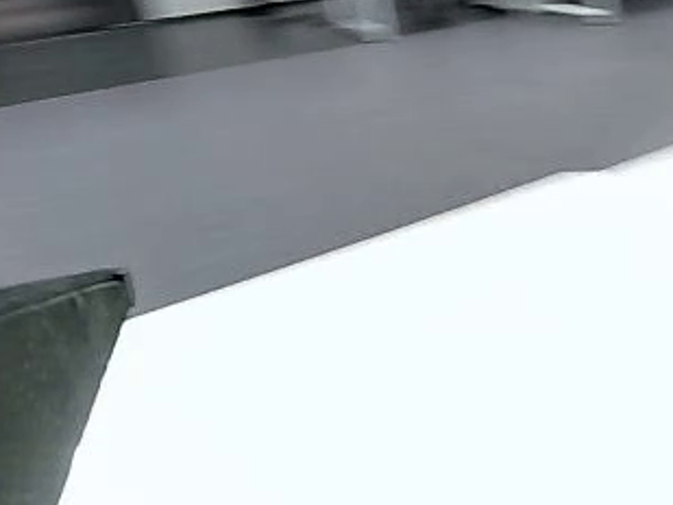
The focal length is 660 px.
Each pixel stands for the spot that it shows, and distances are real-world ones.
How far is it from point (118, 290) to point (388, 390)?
0.285 m

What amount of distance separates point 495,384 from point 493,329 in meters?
0.049

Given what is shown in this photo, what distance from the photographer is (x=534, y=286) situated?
43.8 cm

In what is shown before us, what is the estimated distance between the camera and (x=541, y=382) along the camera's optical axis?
1.170 ft

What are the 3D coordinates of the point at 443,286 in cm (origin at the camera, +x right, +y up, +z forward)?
(7.5, -2.4, 45.7)

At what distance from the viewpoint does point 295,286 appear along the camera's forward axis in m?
0.488

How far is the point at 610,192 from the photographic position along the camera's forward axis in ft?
1.765

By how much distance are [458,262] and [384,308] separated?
7.4 cm

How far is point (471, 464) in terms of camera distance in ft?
1.034

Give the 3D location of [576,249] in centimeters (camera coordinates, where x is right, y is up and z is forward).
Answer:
(17.7, 0.2, 46.8)

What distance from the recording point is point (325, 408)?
1.209ft

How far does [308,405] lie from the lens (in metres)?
0.373

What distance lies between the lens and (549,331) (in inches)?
15.48

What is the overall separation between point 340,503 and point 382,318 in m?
0.145

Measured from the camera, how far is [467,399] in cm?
35.5

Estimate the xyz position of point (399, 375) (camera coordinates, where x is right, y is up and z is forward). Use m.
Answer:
(0.037, -0.071, 0.381)
